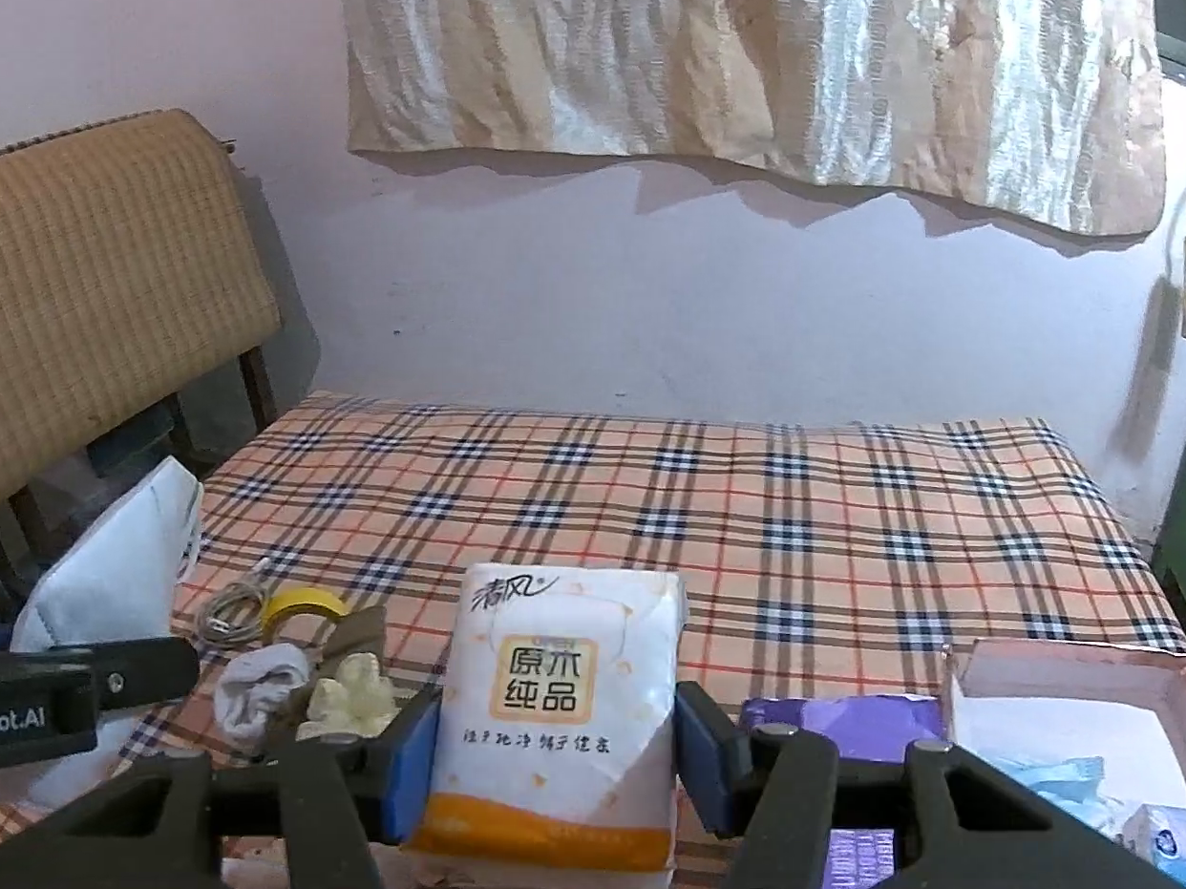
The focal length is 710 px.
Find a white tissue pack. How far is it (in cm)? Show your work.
Position in the image: (551, 762)
Endpoints: (441, 709), (672, 724)
Apparent span = sqrt((672 - 441)^2 + (724 - 709)^2) = 231 px
True span: about 4.3 cm
Depth = focal length * true span / apparent span = 710 * 4.3 / 231 = 13.2 cm
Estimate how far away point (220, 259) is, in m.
0.989
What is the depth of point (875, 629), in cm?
43.8
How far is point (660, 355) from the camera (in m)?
1.130
